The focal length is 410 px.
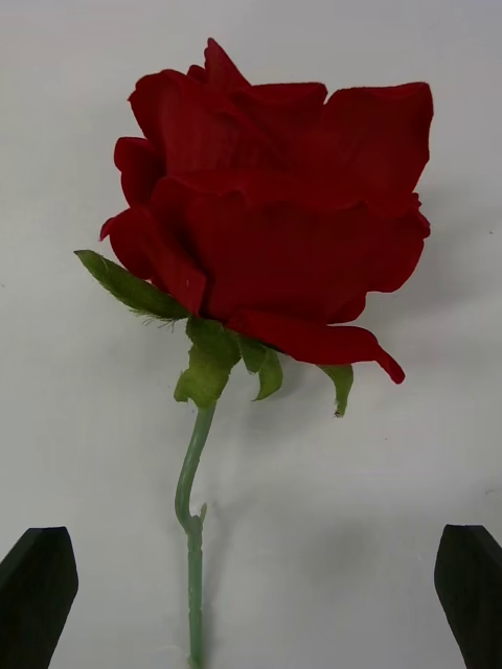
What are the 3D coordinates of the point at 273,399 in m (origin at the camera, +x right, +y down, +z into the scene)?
(0.010, 0.023, 0.149)

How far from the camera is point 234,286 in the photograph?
0.089m

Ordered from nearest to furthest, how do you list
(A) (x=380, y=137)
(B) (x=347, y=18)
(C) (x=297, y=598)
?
(A) (x=380, y=137) → (B) (x=347, y=18) → (C) (x=297, y=598)

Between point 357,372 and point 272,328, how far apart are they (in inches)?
2.44

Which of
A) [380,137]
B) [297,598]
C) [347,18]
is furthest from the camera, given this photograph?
[297,598]

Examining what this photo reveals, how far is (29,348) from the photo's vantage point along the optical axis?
0.165 meters

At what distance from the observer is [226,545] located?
0.517ft

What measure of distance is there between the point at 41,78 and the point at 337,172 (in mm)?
140

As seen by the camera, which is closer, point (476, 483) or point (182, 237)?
point (182, 237)

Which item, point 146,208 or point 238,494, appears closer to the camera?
point 146,208

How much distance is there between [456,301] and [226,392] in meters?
0.085

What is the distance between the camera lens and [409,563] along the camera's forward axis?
0.479 feet

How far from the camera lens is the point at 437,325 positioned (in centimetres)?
13.7

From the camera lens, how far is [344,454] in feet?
0.480

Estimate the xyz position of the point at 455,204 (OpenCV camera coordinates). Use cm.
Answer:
(6.8, -4.3, 13.2)

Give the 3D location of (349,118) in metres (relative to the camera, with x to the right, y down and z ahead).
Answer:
(0.018, -0.038, 0.072)

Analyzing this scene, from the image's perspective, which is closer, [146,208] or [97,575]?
[146,208]

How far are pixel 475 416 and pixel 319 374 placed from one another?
0.054 m

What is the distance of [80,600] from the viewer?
0.563 ft

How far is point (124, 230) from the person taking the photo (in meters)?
0.092

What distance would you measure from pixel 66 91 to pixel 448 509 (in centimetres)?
20.6

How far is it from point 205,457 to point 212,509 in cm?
2.1

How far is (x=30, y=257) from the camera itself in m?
0.161
